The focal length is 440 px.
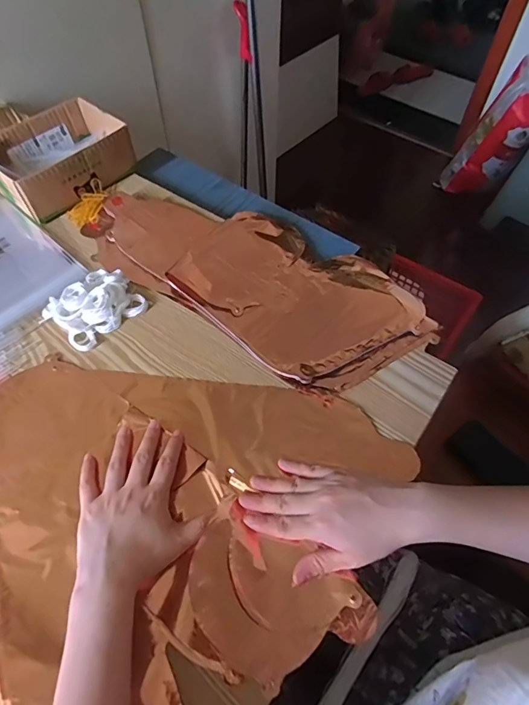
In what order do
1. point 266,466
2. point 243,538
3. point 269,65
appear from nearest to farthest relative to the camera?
point 243,538 → point 266,466 → point 269,65

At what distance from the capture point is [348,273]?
590mm

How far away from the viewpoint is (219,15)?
3.488 feet

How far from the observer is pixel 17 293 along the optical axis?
22.07 inches

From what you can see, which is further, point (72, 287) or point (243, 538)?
point (72, 287)

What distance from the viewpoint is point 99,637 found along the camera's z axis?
0.315 metres

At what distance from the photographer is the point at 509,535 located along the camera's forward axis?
376 millimetres

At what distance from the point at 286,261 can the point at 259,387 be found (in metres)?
0.202

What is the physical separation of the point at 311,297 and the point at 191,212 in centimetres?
22.4

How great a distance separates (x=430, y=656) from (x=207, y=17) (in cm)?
132.1

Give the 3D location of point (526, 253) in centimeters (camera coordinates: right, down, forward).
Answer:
(112.6, -42.4, 188.1)

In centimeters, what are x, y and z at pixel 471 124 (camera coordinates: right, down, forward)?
(105.5, -116.2, 222.8)

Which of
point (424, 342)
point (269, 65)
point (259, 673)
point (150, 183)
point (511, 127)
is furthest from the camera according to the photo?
point (511, 127)

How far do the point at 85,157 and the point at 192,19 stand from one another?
0.687 meters

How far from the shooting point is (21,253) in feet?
1.958

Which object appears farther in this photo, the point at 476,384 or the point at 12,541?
the point at 476,384

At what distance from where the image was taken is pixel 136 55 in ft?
2.941

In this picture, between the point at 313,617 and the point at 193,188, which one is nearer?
the point at 313,617

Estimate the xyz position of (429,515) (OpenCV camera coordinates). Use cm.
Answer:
(14.0, 13.9, 37.3)

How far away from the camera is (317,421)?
0.468 meters

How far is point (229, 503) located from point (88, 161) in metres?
0.521

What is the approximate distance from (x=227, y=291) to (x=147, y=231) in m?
0.156

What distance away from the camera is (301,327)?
1.748 ft
